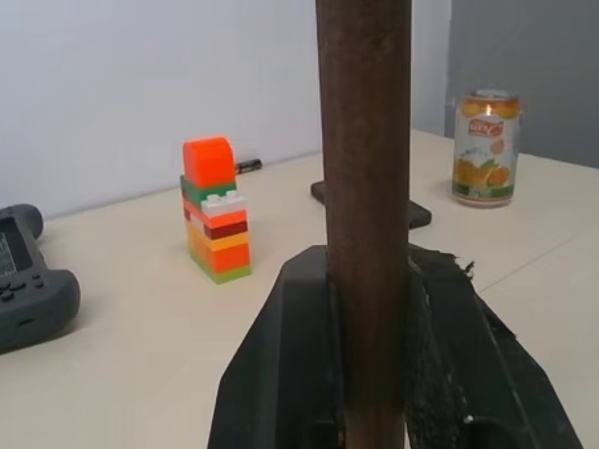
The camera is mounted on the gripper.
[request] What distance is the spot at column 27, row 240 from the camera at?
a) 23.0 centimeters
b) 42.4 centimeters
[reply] b) 42.4 centimeters
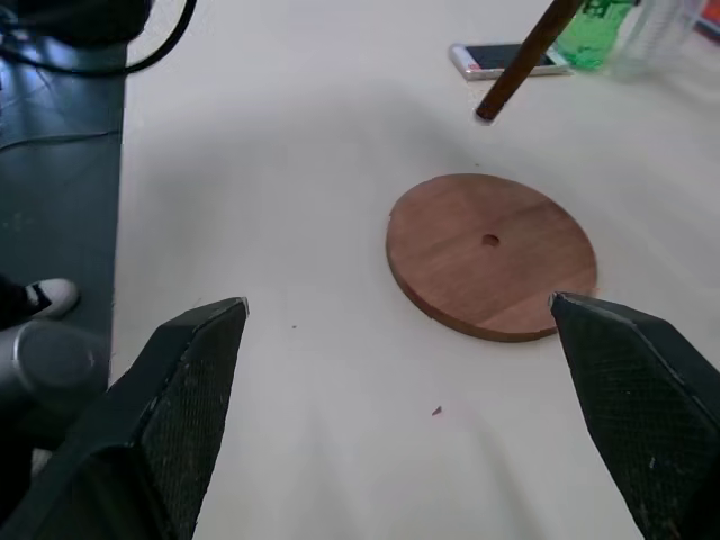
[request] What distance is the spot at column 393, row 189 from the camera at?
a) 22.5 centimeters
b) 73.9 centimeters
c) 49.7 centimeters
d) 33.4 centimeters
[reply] d) 33.4 centimeters
